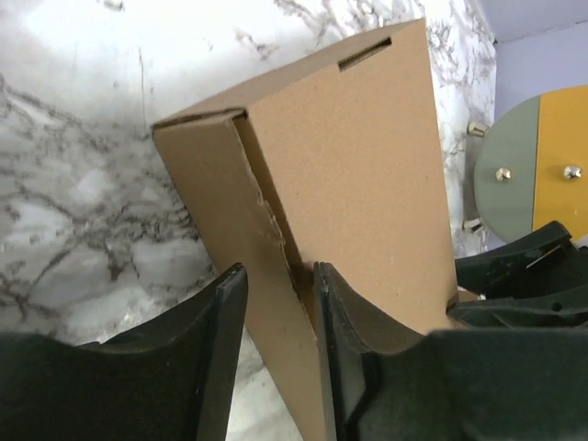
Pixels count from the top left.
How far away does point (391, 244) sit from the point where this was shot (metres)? ~0.21 m
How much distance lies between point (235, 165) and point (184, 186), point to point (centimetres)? ~4 cm
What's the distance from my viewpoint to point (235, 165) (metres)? ~0.13 m
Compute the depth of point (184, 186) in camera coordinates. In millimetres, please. ~162 mm
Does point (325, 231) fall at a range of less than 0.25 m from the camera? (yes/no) Yes
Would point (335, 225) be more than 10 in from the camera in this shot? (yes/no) No
